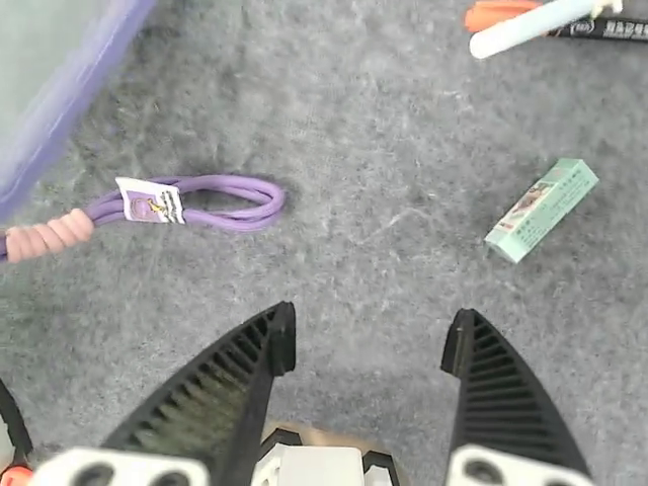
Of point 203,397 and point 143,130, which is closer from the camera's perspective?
point 203,397

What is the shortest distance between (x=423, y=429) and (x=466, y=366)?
170mm

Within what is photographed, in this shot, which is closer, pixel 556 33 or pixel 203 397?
pixel 203 397

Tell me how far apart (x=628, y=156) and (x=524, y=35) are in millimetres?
88

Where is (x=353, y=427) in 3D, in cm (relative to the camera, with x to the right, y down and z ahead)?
(1.1, 10.3, 25.7)

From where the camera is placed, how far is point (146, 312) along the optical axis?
25.2 centimetres

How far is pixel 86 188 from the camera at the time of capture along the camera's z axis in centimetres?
24.6

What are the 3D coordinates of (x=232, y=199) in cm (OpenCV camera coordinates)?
(-5.5, -2.4, 24.7)

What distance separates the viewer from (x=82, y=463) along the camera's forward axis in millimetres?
71

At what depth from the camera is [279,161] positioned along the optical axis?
244 mm

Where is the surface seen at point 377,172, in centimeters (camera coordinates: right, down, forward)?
(2.3, -3.8, 24.4)

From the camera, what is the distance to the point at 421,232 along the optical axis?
24.7cm

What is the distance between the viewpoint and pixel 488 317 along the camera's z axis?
251 millimetres

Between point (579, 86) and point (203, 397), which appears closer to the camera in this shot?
point (203, 397)

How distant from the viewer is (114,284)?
9.87 inches

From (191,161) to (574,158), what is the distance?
0.668ft

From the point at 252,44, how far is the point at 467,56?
0.112 metres

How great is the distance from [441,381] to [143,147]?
0.206 metres

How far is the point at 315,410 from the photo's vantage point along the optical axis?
0.256m

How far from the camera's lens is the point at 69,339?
0.254 m

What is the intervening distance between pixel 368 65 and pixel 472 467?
0.691 ft
